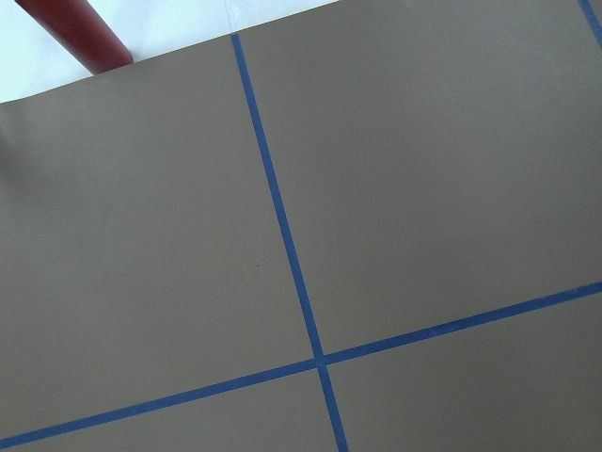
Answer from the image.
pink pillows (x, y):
can't see any pink pillows
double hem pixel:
not in this picture
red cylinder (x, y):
(79, 33)
